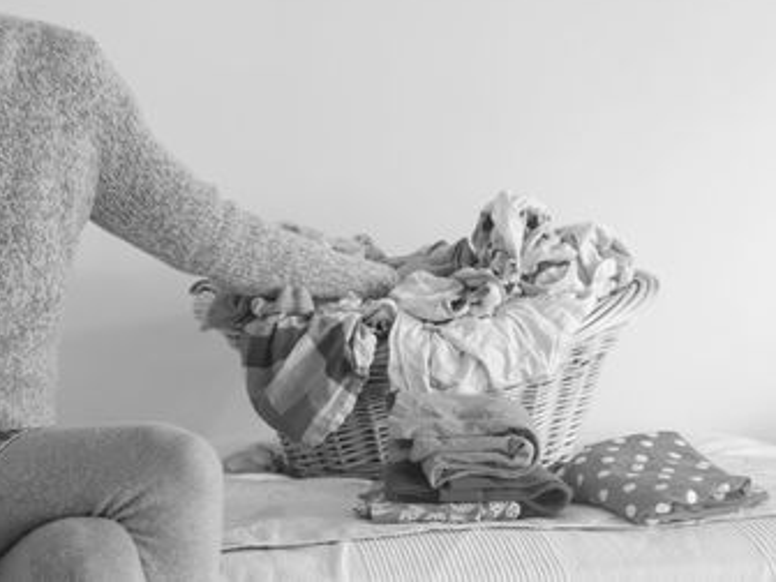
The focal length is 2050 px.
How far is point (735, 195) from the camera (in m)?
2.599
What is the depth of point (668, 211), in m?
2.604
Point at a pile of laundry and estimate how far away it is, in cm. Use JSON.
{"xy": [423, 317], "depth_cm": 211.2}
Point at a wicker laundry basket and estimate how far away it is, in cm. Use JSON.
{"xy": [534, 396], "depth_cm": 213.6}
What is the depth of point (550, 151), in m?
2.597
